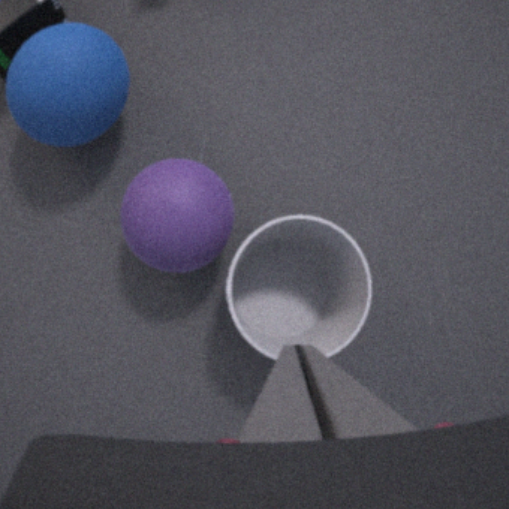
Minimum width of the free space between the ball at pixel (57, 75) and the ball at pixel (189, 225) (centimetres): 3.1cm
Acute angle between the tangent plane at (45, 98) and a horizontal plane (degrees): 38°
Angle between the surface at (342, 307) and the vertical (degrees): 6°
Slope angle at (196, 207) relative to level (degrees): 22°
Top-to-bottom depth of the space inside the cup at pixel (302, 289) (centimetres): 4.4cm
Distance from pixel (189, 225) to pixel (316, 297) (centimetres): 8.5cm
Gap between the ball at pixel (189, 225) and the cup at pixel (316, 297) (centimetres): 0.6cm
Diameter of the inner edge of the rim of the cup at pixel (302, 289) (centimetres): 5.8cm
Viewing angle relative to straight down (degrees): 8°
